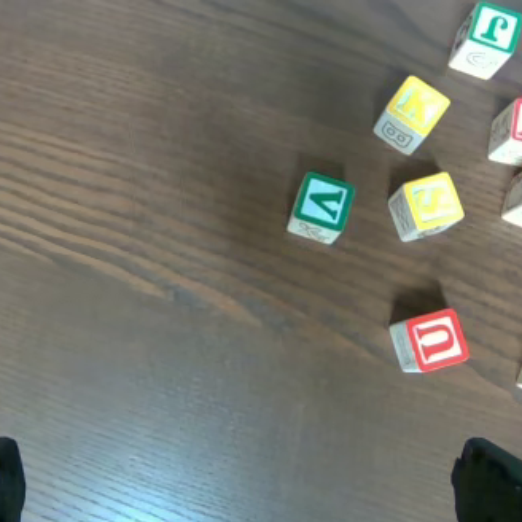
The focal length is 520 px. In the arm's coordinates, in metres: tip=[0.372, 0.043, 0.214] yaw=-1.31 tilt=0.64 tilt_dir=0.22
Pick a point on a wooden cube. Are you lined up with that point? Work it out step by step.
Wooden cube: at (430, 344)
Spot straight below the gripper: (218, 409)
Offset right in the image ≈ 0.118 m
Offset up in the image ≈ 0.039 m
Image right, in the arm's axes = (cos(yaw), sin(yaw)) = (cos(-1.31), sin(-1.31)) = (0.258, -0.966)
Image up, in the arm's axes = (-sin(yaw), cos(yaw)) = (0.966, 0.258)
Move = offset right × image right + offset up × image up = 0.118 × (0.258, -0.966) + 0.039 × (0.966, 0.258) = (0.068, -0.104) m
Target = tip + move = (0.372, 0.043) + (0.068, -0.104) = (0.440, -0.061) m
Length of the move = √(0.068² + (-0.104)²) = 0.124 m
Lined up (within 0.02 m)? 0.124 ≥ 0.02, so no
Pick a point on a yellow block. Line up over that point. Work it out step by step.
Yellow block: at (419, 104)
Spot straight below the gripper: (218, 409)
Offset right in the image ≈ 0.118 m
Offset up in the image ≈ 0.184 m
Image right, in the arm's axes = (cos(yaw), sin(yaw)) = (cos(-1.31), sin(-1.31)) = (0.258, -0.966)
Image up, in the arm's axes = (-sin(yaw), cos(yaw)) = (0.966, 0.258)
Move = offset right × image right + offset up × image up = 0.118 × (0.258, -0.966) + 0.184 × (0.966, 0.258) = (0.208, -0.067) m
Target = tip + move = (0.372, 0.043) + (0.208, -0.067) = (0.580, -0.024) m
Length of the move = √(0.208² + (-0.067)²) = 0.219 m
Lined up to begin with (within 0.02 m)? 0.219 ≥ 0.02, so no
